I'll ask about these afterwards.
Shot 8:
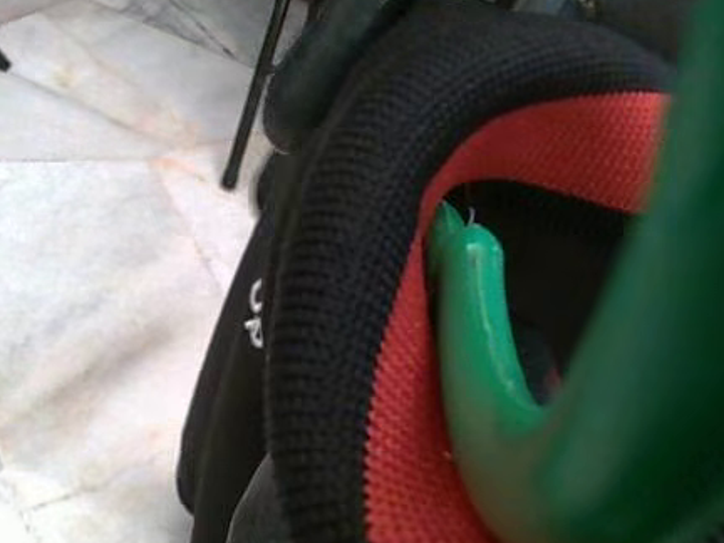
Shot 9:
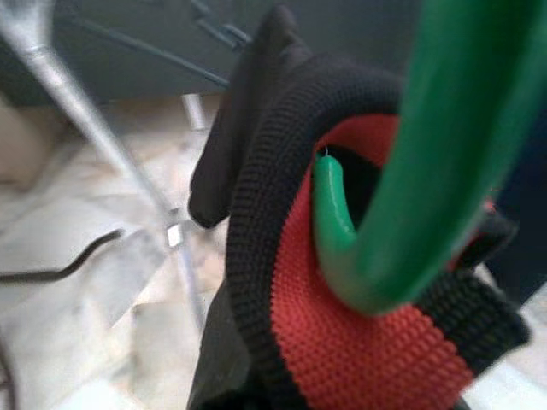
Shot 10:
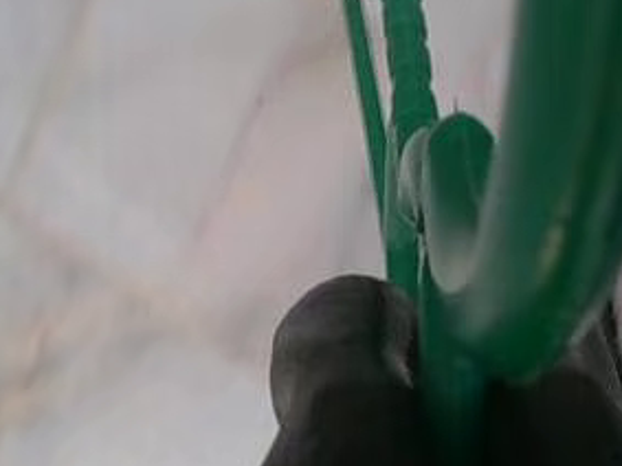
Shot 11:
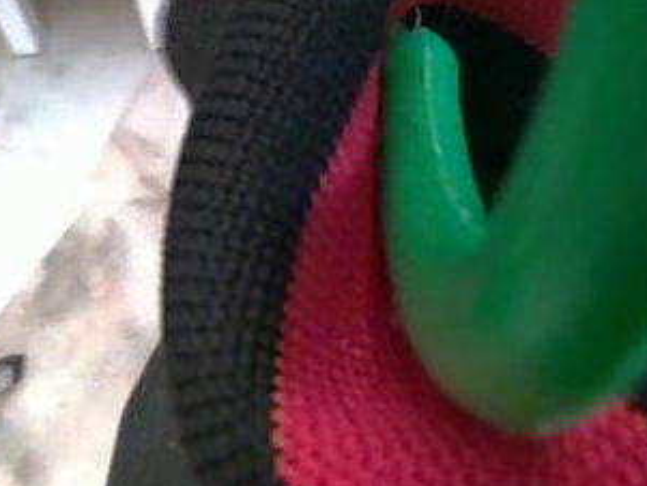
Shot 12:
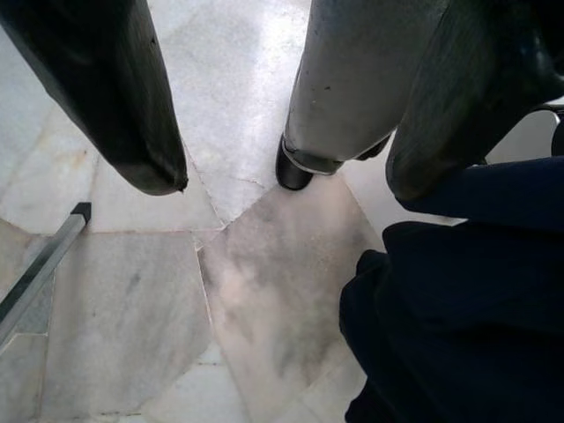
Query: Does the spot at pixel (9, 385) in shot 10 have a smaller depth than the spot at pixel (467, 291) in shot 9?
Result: No
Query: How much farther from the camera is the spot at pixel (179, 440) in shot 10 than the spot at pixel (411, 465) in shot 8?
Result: 57.1 cm
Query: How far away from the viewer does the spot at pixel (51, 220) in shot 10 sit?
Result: 64.7 cm
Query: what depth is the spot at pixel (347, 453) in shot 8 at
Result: 6.5 cm
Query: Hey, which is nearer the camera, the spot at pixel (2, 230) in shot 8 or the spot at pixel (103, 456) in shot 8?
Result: The spot at pixel (103, 456) in shot 8
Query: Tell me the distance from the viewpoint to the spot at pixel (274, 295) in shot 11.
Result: 6.3 cm
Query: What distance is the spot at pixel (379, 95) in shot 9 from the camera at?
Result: 7.0 cm
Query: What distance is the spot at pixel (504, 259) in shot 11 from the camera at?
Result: 6.6 cm
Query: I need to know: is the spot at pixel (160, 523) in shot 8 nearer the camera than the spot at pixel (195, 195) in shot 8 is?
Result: Yes
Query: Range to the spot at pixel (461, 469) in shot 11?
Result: 6.6 cm
